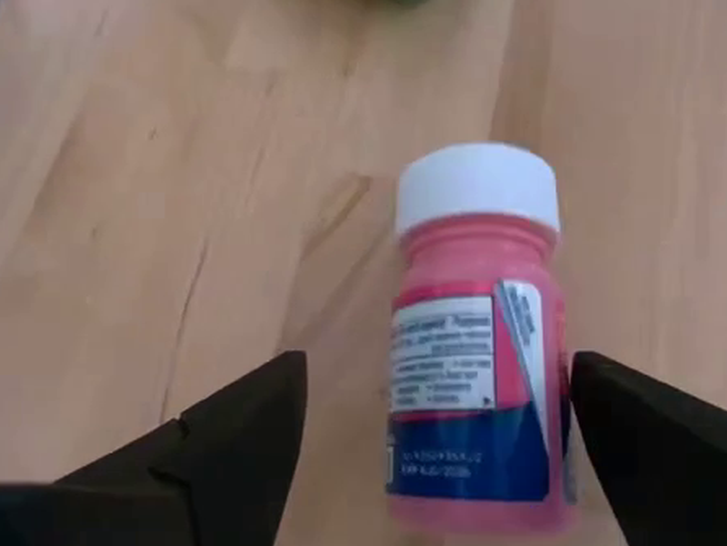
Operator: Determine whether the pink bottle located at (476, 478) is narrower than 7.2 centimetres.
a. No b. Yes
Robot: b
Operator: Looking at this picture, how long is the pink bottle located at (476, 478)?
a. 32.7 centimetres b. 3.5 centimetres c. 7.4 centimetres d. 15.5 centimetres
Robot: c
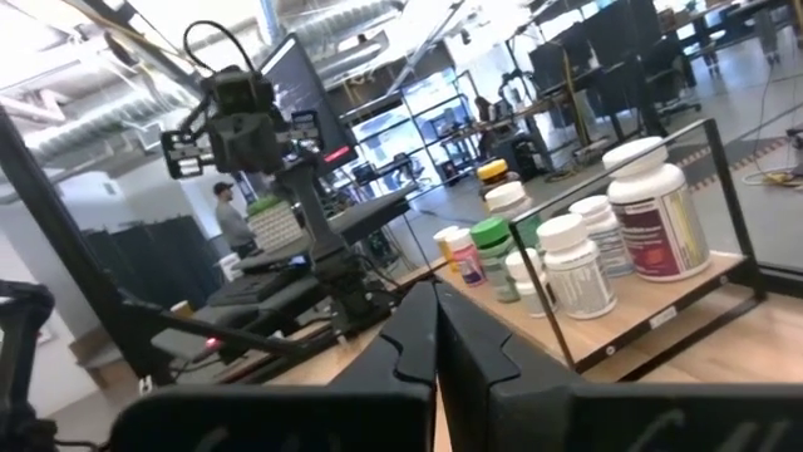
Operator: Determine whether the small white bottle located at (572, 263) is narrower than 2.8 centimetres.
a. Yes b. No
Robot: b
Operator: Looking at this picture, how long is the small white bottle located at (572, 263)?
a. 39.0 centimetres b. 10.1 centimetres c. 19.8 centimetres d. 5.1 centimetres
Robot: b
